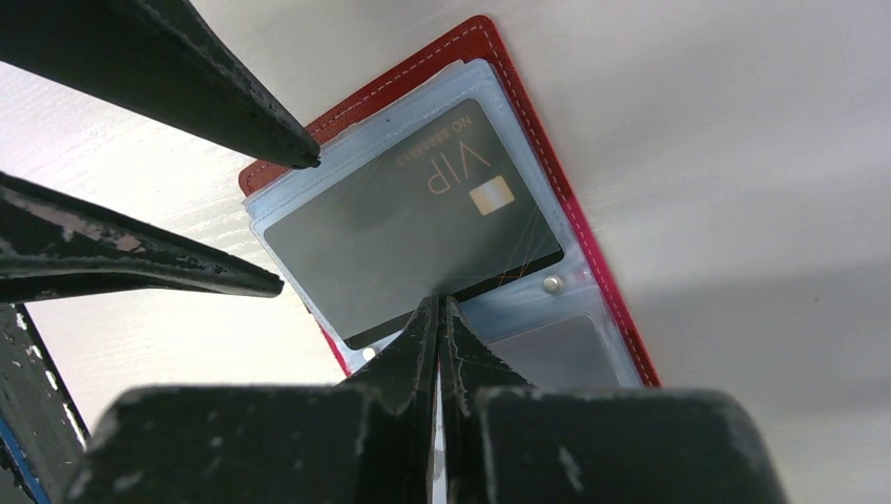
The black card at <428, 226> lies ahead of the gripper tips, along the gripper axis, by 1.5 centimeters.
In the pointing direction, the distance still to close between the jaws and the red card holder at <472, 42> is 4.8 centimeters.
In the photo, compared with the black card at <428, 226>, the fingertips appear lower.
